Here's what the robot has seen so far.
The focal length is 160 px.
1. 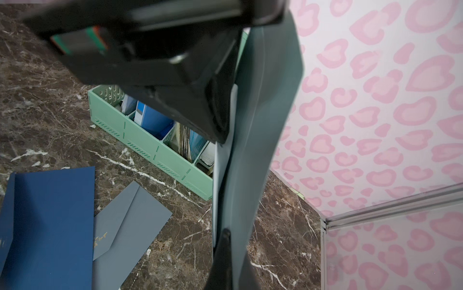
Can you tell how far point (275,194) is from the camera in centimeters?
57.4 centimeters
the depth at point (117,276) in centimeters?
27.6 centimeters
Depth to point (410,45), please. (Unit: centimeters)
35.0 centimeters
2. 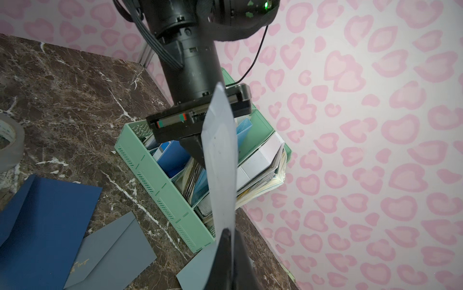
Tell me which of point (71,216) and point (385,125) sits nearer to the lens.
point (71,216)
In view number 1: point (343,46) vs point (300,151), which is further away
point (300,151)
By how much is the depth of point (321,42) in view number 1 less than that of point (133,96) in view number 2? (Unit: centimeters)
17.2 centimeters
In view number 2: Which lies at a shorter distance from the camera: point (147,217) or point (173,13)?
point (173,13)
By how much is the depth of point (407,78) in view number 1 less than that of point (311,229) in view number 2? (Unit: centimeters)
18.1 centimeters
